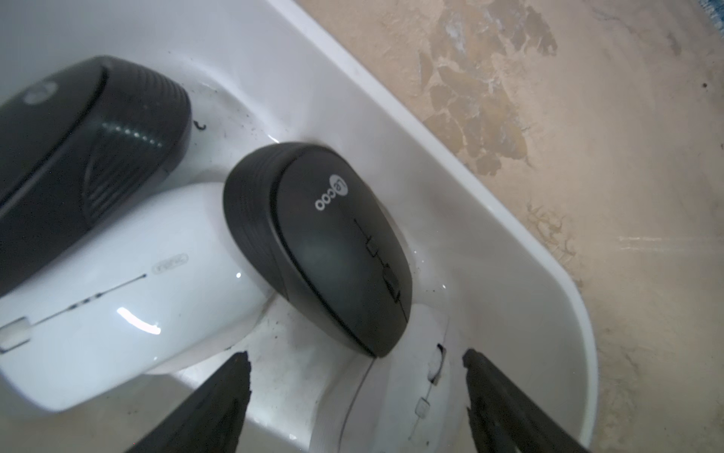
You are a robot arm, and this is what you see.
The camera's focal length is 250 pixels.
Ignoring sideways offset, the storage box seen at column 509, row 220 is ahead of the fingertips along the tool axis by 2 cm.
The end effector points straight at the storage box seen at column 509, row 220 after shifting 5 cm to the right and 5 cm up.
For the tool tip to get to the black mouse seen at column 332, row 251, move it 1 cm to the left, 4 cm up and 2 cm forward.
The gap between the jaw tips and the white mouse seen at column 118, row 298 is about 9 cm.
